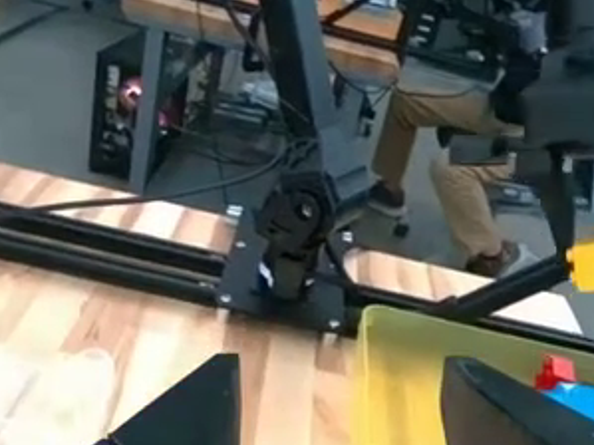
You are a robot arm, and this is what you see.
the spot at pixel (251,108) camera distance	300 cm.
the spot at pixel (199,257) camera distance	68 cm.
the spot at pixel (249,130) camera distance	292 cm.
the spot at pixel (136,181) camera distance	211 cm.
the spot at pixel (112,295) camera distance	61 cm.
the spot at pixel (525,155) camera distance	44 cm.
